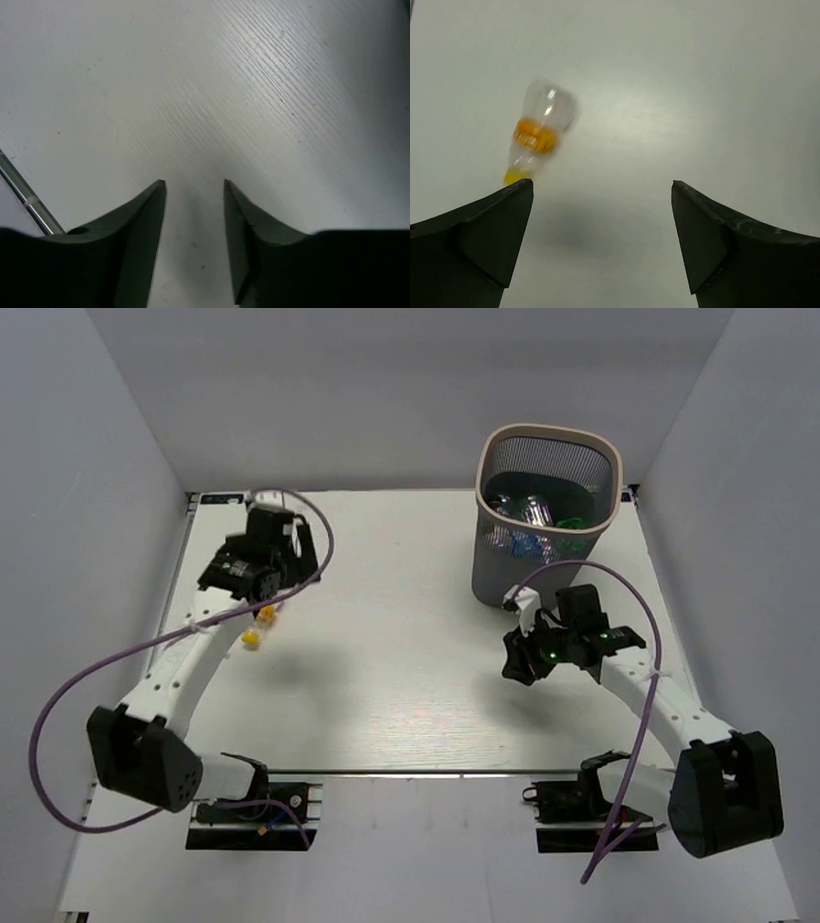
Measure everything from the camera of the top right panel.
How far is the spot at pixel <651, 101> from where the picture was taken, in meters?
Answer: 0.366
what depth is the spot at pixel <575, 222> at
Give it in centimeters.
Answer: 36.4
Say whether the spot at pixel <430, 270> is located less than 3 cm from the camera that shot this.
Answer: no
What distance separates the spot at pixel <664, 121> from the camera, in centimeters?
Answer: 36.6
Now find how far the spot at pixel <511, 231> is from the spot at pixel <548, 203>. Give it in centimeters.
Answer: 25.0
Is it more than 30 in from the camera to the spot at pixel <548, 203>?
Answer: no
